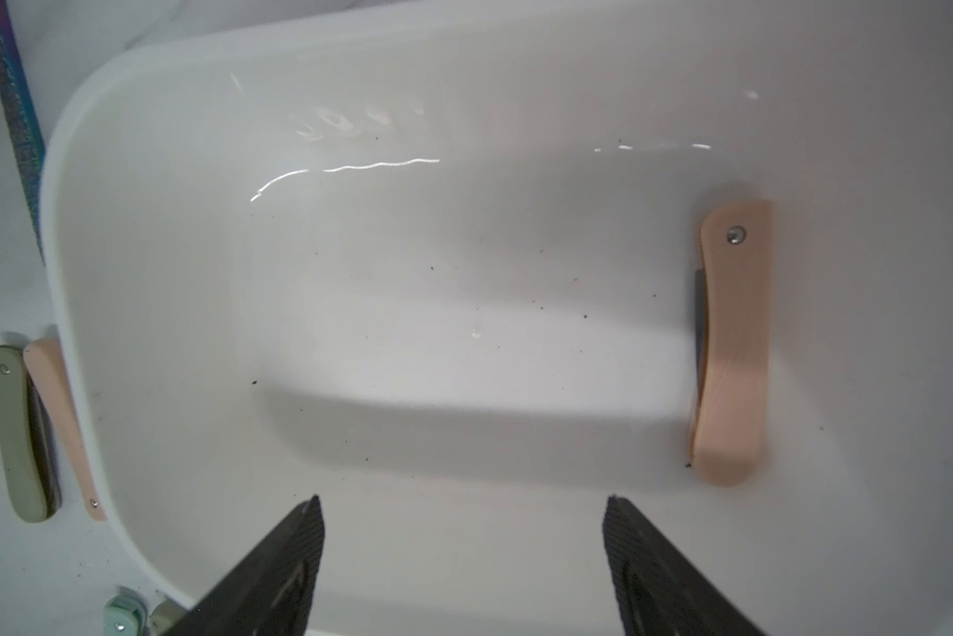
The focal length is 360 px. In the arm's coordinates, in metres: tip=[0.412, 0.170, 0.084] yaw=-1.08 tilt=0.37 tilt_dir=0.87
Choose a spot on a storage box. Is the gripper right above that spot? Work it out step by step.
Storage box: at (75, 265)
Going straight down, the gripper lands at: (486, 419)
Error right in the picture ~ -0.124 m
Error up in the picture ~ 0.063 m
Picture right, in the arm's axes = (cos(yaw), sin(yaw)) = (cos(-1.08), sin(-1.08)) = (0.471, -0.882)
Picture up, in the arm's axes = (-sin(yaw), cos(yaw)) = (0.882, 0.471)
Move = error right * picture right + error up * picture up = -0.124 * (0.471, -0.882) + 0.063 * (0.882, 0.471) = (-0.003, 0.139) m
New position = tip + move = (0.412, 0.170) + (-0.003, 0.139) = (0.409, 0.309) m
Distance to move = sqrt((-0.003)**2 + 0.139**2) = 0.139 m
Lined up (within 0.02 m)? 0.139 >= 0.02, so no
